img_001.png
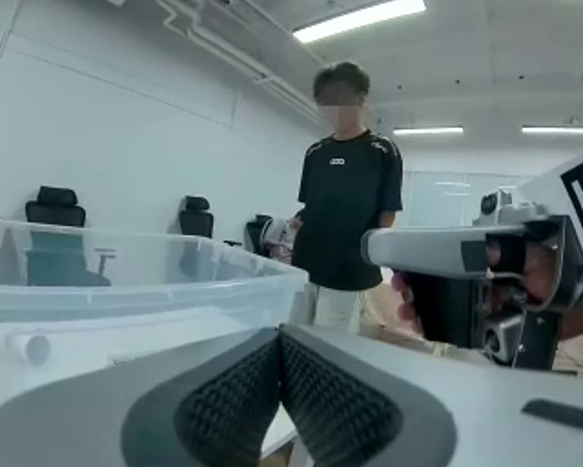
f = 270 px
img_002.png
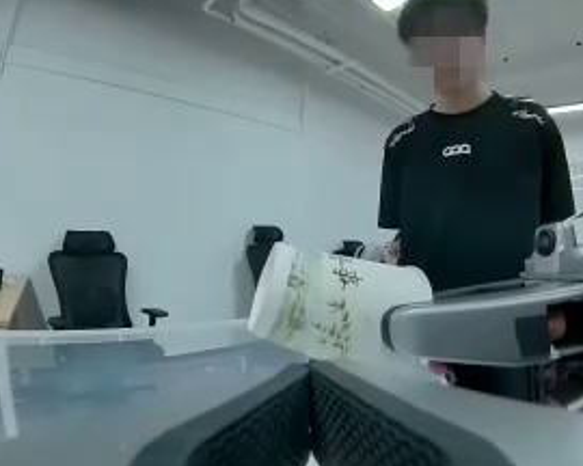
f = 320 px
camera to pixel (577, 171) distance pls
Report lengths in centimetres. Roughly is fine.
388
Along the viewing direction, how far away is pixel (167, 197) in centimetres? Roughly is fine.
238
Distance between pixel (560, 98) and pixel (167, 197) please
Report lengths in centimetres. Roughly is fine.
582
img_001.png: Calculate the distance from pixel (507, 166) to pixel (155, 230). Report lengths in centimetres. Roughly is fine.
595
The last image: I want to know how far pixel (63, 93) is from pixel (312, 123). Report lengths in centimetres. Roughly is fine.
223
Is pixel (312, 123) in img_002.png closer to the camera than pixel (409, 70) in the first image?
yes
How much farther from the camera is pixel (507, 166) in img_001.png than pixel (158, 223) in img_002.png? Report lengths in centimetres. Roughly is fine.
208
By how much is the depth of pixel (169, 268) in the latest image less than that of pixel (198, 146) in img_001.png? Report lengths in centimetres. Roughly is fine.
50
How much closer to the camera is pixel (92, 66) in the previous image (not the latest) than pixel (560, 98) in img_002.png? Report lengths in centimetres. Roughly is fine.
216
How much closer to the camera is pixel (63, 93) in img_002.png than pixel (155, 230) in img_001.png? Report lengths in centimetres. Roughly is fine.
83
